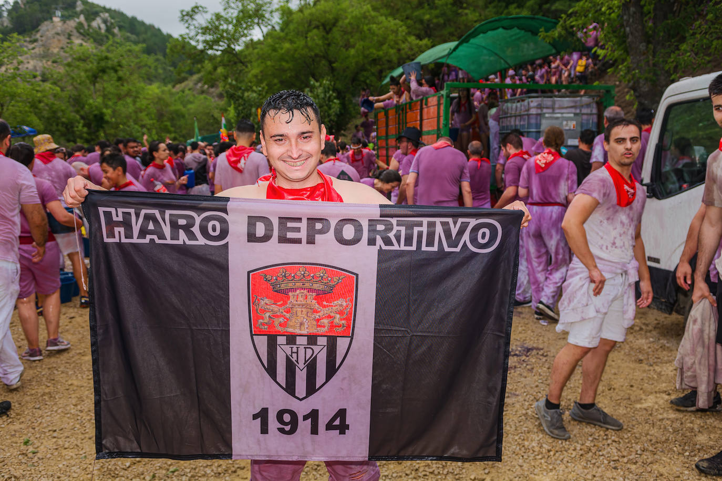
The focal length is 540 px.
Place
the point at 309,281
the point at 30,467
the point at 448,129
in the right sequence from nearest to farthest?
the point at 309,281 < the point at 30,467 < the point at 448,129

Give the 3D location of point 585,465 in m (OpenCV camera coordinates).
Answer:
(1.46, 1.46, 3.49)

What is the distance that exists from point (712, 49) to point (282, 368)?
30.9 feet

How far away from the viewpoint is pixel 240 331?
7.52ft

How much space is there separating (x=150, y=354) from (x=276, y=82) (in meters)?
35.5

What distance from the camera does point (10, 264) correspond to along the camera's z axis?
13.9 feet

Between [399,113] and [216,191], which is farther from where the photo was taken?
[399,113]

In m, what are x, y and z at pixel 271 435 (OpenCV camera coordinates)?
(-0.39, 0.85, 2.34)

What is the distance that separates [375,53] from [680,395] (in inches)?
1266

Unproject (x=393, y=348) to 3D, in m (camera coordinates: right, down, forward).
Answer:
(0.14, 0.47, 2.34)

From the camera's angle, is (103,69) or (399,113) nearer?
(399,113)

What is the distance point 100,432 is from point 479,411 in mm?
1656

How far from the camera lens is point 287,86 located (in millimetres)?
36562

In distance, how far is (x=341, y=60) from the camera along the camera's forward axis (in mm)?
35000

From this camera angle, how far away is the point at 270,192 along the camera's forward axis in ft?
7.93

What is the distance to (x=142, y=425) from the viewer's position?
235 cm

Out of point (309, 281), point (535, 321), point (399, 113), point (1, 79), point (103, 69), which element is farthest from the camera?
point (103, 69)

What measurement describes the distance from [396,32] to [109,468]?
3528cm

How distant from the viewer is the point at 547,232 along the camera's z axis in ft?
21.5

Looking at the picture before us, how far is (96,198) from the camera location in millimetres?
2242

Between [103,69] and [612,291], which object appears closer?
[612,291]

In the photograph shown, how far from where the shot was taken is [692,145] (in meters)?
5.18

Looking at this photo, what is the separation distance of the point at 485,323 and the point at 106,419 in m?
1.70
